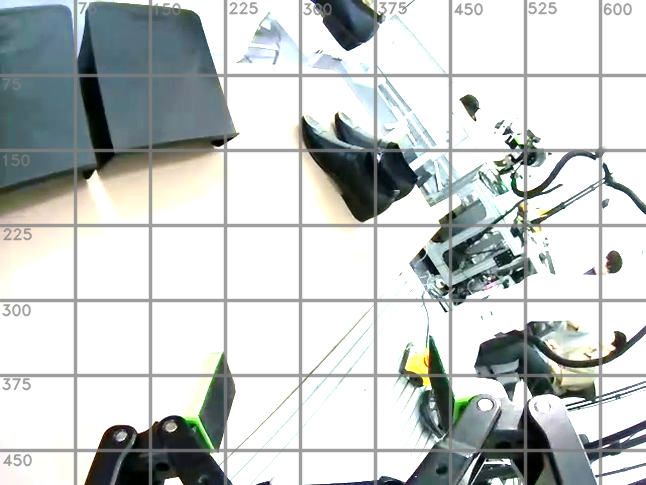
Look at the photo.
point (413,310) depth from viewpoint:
1.022 meters
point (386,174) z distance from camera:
0.784 meters
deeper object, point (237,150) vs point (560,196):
point (560,196)
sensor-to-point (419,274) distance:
2.856 meters
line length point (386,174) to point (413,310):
0.433 meters
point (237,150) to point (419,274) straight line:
2.448 meters
